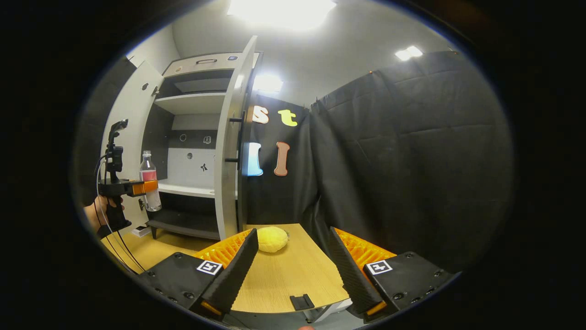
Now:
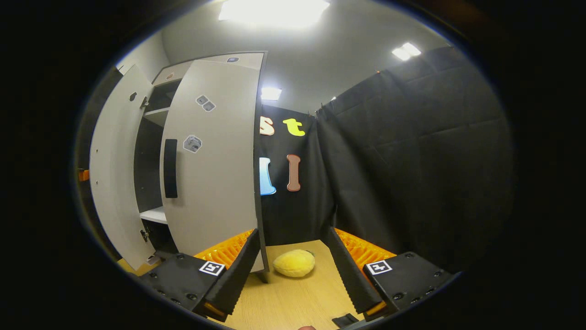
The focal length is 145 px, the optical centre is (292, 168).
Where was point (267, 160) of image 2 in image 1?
[258, 145]
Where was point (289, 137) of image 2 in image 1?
[282, 126]
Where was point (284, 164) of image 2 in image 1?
[274, 150]
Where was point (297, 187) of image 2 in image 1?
[284, 172]
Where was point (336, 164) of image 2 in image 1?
[323, 155]
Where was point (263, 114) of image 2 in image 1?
[260, 104]
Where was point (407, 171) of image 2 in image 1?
[385, 166]
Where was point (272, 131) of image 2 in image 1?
[266, 120]
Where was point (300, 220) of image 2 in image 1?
[283, 203]
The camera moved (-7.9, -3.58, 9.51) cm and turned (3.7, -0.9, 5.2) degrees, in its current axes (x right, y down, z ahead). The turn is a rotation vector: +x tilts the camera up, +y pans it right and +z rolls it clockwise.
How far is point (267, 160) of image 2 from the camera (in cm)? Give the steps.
Same point in image 1: (258, 145)
Lens distortion: small
Corrected for the turn = (258, 145) rotated by (-3.7, 0.9, -5.2) degrees = (259, 158)
Shift in x = 259 − 267 = -8 px, too small to triangulate
Depth ≈ 89.1 cm
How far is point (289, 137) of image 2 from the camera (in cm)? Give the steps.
Same point in image 1: (282, 126)
Lens distortion: too large to triangulate
Depth ≈ 110.5 cm
